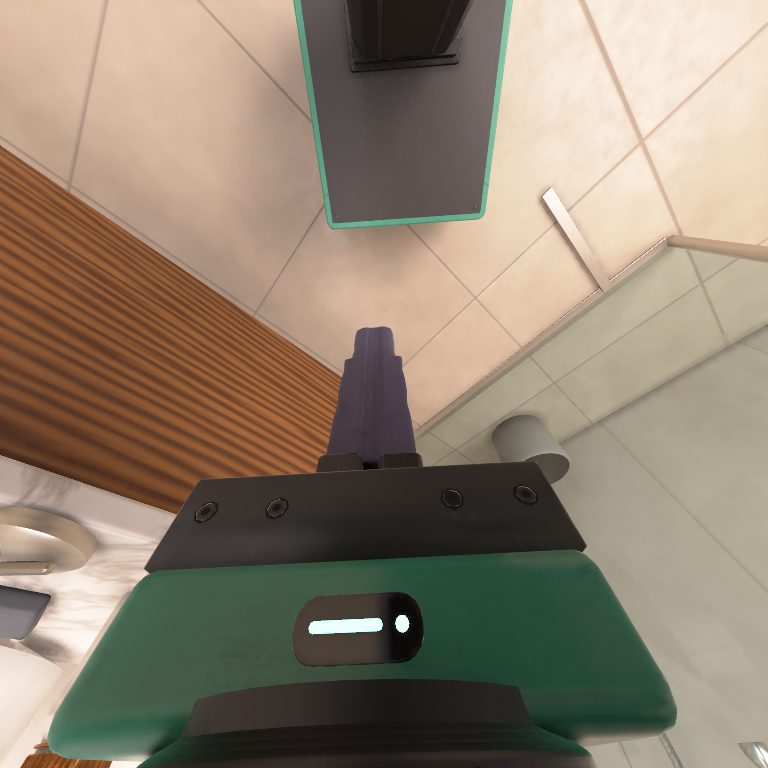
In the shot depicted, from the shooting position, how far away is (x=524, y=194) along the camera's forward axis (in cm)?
85.0

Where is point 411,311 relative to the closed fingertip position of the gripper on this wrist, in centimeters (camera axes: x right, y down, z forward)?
(11.3, -25.6, 89.0)

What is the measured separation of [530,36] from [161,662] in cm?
116.5

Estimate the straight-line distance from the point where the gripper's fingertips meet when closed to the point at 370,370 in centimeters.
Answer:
5.0

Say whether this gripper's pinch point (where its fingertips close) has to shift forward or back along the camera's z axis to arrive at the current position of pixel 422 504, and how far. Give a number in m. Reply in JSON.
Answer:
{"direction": "back", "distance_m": 0.110}

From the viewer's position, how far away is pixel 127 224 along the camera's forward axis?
87.3 cm

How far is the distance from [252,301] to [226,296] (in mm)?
93

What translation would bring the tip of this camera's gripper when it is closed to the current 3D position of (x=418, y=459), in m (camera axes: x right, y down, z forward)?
(0.015, 0.048, -0.090)

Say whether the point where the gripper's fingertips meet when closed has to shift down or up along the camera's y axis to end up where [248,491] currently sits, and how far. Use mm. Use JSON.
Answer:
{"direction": "down", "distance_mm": 51}

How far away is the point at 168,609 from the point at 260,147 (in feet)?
3.512

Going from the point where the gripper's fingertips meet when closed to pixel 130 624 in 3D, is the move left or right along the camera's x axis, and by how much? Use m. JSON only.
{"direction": "left", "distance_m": 0.034}

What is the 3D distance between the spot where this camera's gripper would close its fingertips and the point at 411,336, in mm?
973

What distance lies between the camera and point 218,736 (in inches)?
1.14

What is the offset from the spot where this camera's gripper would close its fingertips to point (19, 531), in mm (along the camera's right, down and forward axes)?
(-287, 146, 51)

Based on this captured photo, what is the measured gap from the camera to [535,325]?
3.610 feet

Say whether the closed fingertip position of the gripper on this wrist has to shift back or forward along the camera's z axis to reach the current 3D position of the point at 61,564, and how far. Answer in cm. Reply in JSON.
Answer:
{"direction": "forward", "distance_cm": 7.7}

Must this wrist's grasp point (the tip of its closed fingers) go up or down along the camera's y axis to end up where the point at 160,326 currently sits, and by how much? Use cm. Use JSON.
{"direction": "up", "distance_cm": 8.0}

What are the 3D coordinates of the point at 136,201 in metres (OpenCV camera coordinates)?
(-0.769, -0.567, 0.840)

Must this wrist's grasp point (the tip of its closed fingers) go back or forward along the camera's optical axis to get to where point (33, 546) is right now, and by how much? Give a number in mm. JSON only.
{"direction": "forward", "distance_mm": 58}

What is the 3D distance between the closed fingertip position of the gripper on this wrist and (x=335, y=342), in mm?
989
